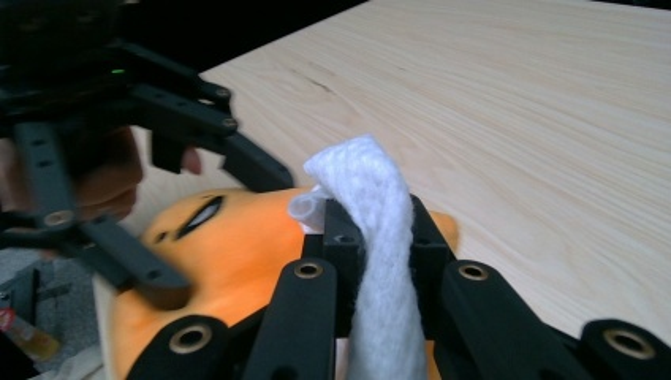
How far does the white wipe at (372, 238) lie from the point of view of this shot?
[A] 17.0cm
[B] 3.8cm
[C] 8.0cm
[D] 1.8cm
C
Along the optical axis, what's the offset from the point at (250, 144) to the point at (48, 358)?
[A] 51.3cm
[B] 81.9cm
B
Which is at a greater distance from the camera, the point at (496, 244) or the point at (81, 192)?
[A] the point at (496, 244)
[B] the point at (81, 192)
A
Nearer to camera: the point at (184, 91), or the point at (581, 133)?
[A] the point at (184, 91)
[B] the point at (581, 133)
A
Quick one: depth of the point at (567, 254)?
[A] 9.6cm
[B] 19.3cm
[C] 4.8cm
B
